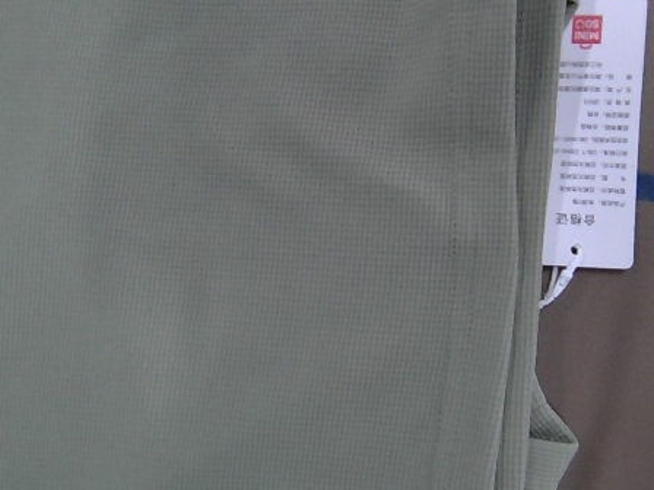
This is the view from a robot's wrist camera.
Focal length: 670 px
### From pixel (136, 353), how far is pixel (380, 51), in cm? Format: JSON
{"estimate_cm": 14.9}

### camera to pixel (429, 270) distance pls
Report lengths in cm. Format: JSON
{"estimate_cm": 24.8}

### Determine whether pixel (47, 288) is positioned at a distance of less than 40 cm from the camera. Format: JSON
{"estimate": true}

